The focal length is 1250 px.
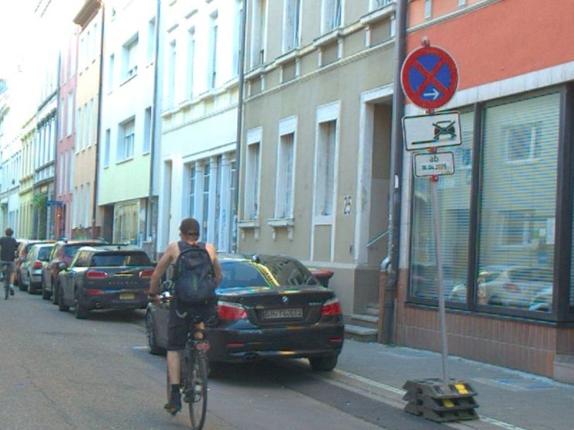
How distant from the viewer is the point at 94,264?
25.8 meters

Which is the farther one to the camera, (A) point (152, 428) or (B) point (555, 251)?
(B) point (555, 251)

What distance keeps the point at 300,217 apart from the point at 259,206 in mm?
2900

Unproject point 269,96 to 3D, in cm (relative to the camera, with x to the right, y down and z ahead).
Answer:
(-38, -246, 2737)

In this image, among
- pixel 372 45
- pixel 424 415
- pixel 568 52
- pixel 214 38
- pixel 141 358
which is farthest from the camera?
pixel 214 38

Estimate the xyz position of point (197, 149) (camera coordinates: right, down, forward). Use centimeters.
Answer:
(-242, -170, 3382)

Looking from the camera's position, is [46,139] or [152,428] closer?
[152,428]

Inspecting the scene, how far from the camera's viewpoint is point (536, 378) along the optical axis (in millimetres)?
15448

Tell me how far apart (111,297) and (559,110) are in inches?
494

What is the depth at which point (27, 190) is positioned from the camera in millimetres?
78335

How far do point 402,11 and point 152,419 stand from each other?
10357mm

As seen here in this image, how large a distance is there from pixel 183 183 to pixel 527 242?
20373mm

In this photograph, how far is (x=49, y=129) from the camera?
69643mm

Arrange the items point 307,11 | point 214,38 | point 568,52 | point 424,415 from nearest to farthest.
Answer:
point 424,415 < point 568,52 < point 307,11 < point 214,38

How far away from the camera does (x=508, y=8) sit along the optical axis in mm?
16840

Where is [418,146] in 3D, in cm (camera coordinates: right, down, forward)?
(123, -62, 1214)

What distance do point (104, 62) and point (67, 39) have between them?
14.3 meters

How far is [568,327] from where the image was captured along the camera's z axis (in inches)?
601

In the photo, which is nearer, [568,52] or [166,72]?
[568,52]

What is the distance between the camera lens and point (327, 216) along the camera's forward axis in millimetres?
23253

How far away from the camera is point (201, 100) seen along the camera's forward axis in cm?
3341

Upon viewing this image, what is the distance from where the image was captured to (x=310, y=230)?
79.6 feet

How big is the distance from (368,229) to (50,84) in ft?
167
